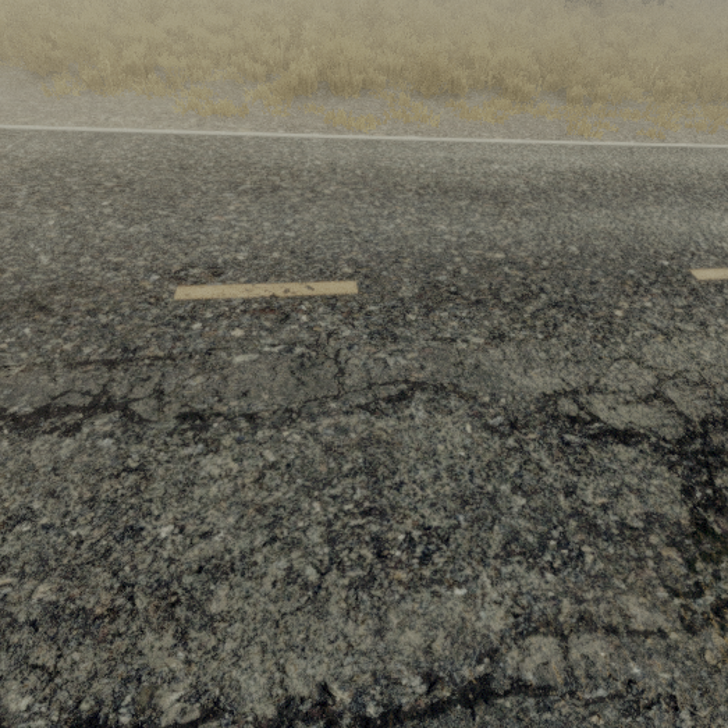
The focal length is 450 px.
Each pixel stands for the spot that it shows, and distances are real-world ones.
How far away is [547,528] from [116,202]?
497 cm

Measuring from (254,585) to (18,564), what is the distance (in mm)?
1199

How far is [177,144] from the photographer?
19.6 ft

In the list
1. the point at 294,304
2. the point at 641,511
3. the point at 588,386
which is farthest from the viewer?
the point at 294,304

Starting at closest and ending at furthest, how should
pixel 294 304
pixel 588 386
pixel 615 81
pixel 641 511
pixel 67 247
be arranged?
pixel 641 511
pixel 588 386
pixel 294 304
pixel 67 247
pixel 615 81

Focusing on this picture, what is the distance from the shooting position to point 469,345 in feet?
11.7

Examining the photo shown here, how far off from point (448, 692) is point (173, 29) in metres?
11.7

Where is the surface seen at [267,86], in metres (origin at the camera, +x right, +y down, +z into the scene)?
(-1.55, -4.55, 7.67)

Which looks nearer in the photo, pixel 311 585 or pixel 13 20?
pixel 311 585

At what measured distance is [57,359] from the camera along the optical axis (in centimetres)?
329

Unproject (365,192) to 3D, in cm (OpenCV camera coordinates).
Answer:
(4, -197, 524)

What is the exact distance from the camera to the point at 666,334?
148 inches

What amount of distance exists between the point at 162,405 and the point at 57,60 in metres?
7.97

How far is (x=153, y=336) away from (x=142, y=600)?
1894mm

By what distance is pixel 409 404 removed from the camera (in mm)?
3137

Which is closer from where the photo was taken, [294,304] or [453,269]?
[294,304]

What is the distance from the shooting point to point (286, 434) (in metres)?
2.94

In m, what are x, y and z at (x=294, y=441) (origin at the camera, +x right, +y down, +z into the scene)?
(-0.44, 0.51, 2.90)

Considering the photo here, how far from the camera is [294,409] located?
3070 millimetres

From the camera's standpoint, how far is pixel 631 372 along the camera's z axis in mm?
3436

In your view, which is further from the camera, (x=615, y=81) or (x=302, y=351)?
(x=615, y=81)

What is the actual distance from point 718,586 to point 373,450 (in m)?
2.17

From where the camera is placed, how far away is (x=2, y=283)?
381cm
